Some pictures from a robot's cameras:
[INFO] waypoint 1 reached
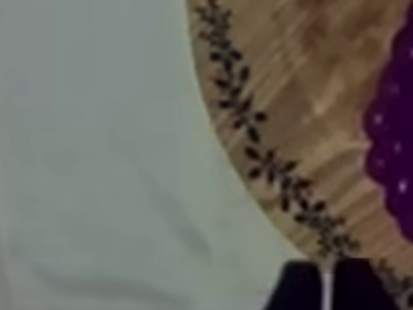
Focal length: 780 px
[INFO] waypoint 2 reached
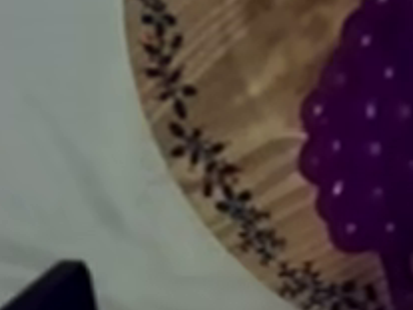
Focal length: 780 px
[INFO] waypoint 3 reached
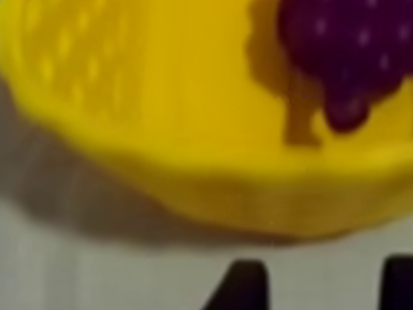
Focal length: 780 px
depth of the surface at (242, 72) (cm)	33.2
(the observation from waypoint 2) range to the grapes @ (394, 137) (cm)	27.7
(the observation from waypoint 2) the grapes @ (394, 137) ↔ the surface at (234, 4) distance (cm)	11.7
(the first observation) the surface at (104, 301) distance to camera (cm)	52.4
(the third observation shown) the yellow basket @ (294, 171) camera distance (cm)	19.5
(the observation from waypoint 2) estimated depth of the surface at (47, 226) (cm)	45.9
